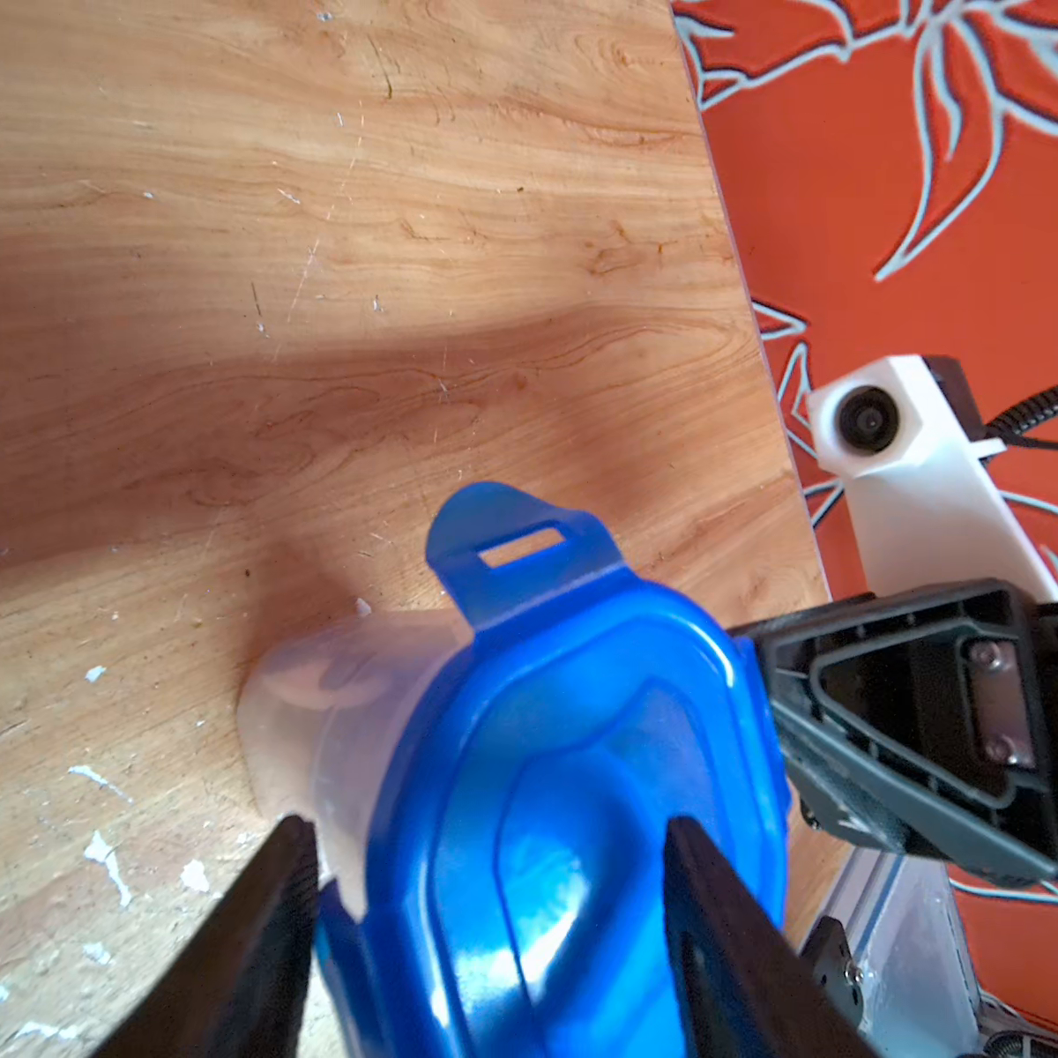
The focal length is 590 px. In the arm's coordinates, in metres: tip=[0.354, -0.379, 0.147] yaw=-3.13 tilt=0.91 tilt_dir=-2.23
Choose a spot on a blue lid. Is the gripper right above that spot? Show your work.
Blue lid: pixel (591, 725)
Where the gripper would land: (497, 847)
Gap right in the image: about 0.009 m
Gap up in the image: about 0.018 m
Image right, in the arm's axes = (cos(yaw), sin(yaw)) = (cos(-3.13), sin(-3.13)) = (-1.000, -0.012)
Image up, in the arm's axes = (-sin(yaw), cos(yaw)) = (0.012, -1.000)
Move = gap right * image right + gap up * image up = 0.009 * (-1.000, -0.012) + 0.018 * (0.012, -1.000) = (-0.009, -0.018) m
New position = tip + move = (0.354, -0.379) + (-0.009, -0.018) = (0.345, -0.397) m
Length of the move = sqrt((-0.009)^2 + (-0.018)^2) = 0.02012 m
Lined up (within 0.02 m)? 0.02012 >= 0.02, so no
